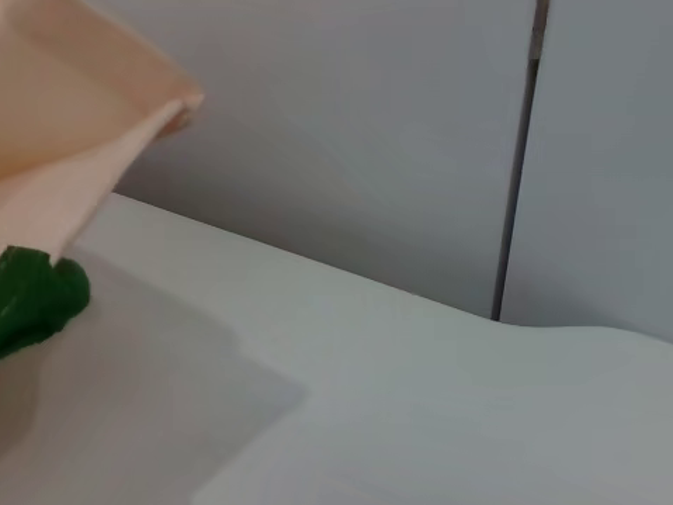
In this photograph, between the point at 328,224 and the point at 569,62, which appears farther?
the point at 328,224

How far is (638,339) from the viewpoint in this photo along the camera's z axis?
405 mm

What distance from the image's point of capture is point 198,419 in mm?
355

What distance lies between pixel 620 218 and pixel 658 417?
0.09 metres

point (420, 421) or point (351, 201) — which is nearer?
point (420, 421)

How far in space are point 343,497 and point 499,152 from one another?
0.590 feet

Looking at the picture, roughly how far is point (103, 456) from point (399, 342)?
140 millimetres

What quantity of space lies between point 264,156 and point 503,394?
198 millimetres

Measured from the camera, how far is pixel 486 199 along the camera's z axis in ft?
1.38

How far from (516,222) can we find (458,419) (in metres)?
0.11

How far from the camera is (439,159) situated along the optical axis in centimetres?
42.1

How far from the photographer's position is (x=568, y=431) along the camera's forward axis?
1.169ft

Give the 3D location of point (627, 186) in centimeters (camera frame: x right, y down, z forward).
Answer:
(13.0, -2.9, 38.4)

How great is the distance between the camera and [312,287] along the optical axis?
435mm

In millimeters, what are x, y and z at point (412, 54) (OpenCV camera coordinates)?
(35, -92, 398)

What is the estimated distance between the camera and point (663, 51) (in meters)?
0.34

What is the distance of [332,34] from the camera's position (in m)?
0.42

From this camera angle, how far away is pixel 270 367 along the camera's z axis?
14.98 inches

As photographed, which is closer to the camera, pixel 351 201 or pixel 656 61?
pixel 656 61

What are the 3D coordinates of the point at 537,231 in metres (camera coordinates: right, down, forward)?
(0.099, -0.010, 0.419)

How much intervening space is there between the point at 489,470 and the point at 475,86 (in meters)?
0.17
